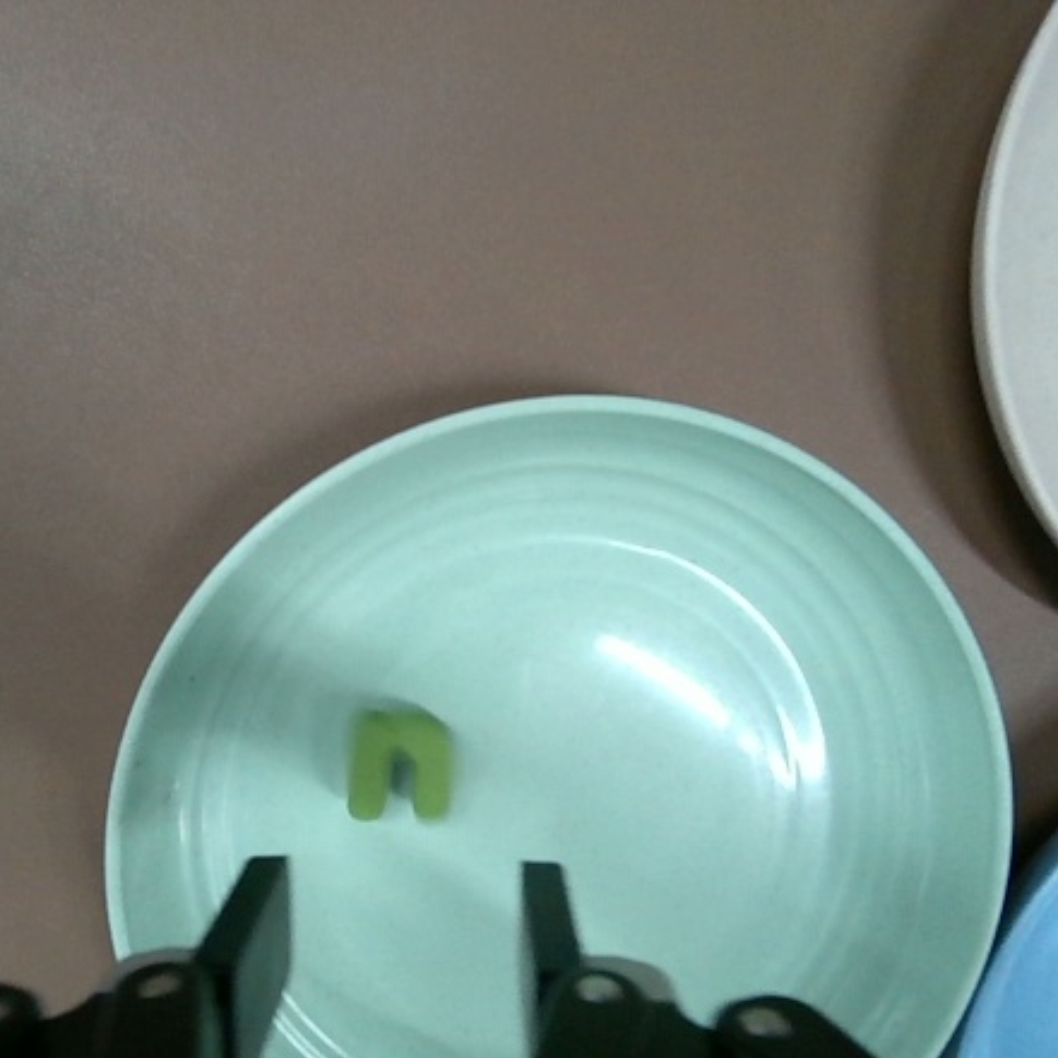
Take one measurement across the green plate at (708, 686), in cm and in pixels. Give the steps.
Actual size ≈ 19.1 cm
Edge pixels: (110, 839), (995, 695)
Size in pixels = √((995 − 110)² + (839 − 695)²) = 897 px
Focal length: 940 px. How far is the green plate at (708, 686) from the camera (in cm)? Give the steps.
Depth = focal length × actual size / size in pixels = 940 × 19.1 / 897 = 20.0 cm
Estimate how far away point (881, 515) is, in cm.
19.5
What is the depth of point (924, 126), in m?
0.214
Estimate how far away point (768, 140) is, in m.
0.211
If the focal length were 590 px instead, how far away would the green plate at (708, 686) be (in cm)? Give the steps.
Depth = focal length × actual size / size in pixels = 590 × 19.1 / 897 = 12.6 cm
